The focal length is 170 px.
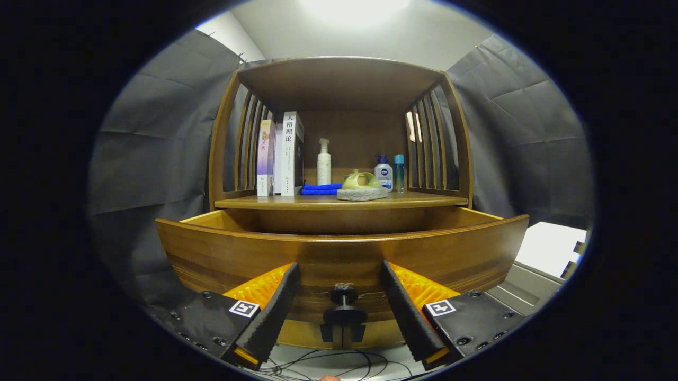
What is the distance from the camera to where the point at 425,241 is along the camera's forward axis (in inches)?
6.11

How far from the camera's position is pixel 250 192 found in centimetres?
45.4

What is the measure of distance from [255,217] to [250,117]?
333 mm

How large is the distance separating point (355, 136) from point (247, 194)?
1.476 feet

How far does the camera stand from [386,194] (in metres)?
0.388

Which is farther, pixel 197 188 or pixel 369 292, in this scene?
pixel 197 188

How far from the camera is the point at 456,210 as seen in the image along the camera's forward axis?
31.0 cm

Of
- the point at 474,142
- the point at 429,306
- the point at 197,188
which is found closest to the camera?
the point at 429,306

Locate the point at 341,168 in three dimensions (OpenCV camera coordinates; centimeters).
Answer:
(-0.7, -12.3, 63.5)

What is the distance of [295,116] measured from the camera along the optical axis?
0.420 meters

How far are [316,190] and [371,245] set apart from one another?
13.28 inches

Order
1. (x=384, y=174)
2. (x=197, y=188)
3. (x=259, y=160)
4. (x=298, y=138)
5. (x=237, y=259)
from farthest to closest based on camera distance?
(x=197, y=188)
(x=384, y=174)
(x=298, y=138)
(x=259, y=160)
(x=237, y=259)

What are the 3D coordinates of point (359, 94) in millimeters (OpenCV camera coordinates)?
(52, -384, 469)

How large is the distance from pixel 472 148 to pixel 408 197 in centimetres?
94.0

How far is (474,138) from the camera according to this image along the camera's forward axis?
0.841 metres

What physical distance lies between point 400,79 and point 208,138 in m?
0.957

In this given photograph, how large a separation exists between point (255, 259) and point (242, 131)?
394mm

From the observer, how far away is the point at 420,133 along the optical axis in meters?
0.506

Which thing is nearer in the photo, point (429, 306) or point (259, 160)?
point (429, 306)

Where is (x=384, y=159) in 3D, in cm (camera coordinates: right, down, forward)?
(13.6, -14.3, 54.8)

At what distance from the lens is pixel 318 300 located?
0.522 ft

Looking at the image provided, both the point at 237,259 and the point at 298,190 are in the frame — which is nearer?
the point at 237,259

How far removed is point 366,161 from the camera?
63.8cm
